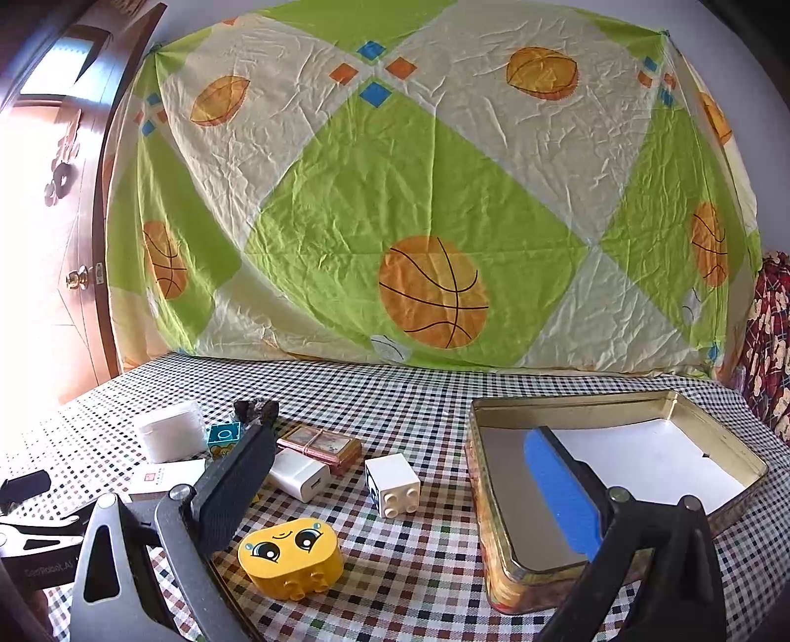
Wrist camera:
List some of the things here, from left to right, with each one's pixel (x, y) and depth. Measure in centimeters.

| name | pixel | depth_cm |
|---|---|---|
| white plastic container | [177, 432] | 23.3 |
| teal toy block | [222, 438] | 22.6 |
| black plastic object | [246, 412] | 28.6 |
| yellow toy block | [292, 560] | 12.9 |
| small white box | [302, 477] | 21.5 |
| white toy block | [394, 487] | 19.7 |

